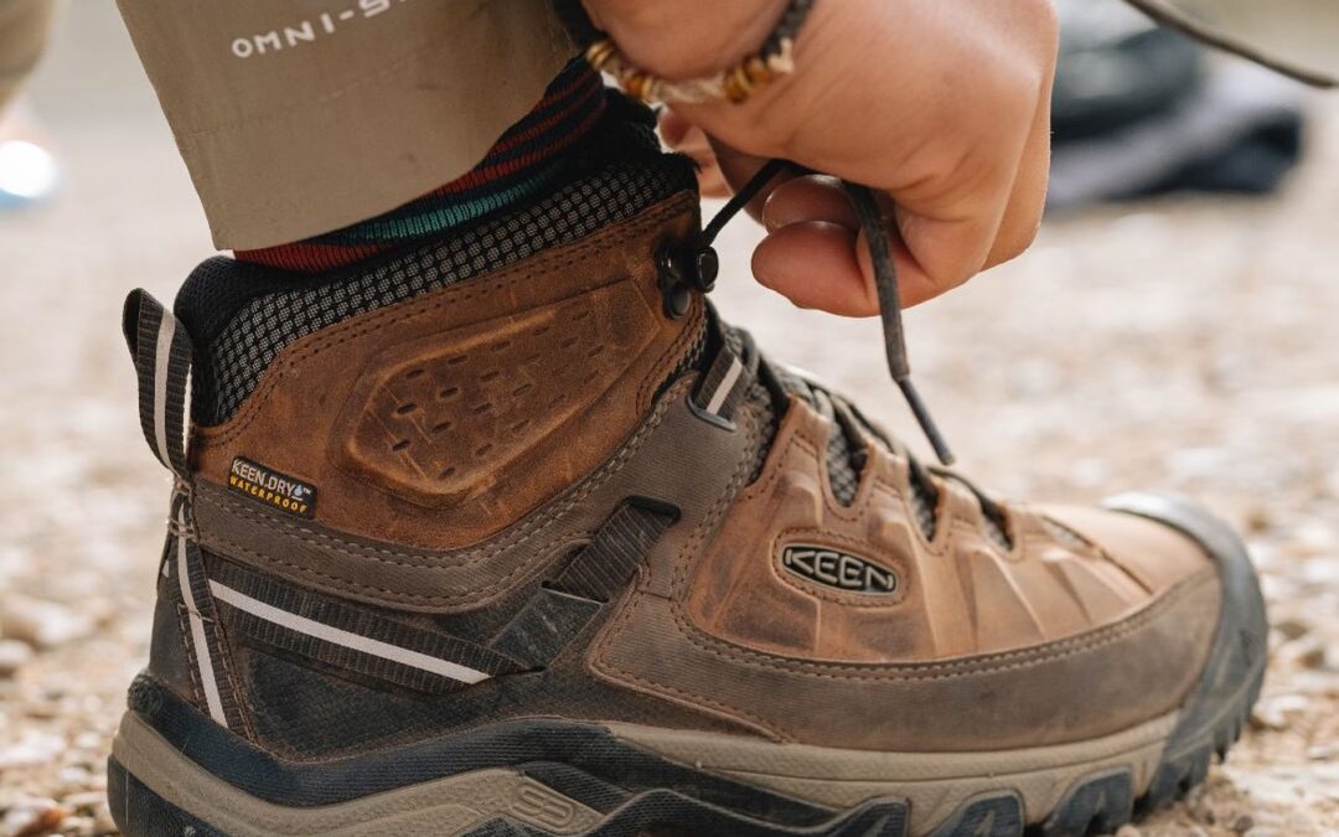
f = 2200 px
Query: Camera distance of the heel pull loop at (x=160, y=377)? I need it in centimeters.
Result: 57.1
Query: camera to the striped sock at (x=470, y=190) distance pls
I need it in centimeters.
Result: 57.7
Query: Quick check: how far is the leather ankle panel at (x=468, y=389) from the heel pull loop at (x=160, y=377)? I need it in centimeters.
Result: 8.0
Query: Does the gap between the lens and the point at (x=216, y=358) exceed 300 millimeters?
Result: Yep.
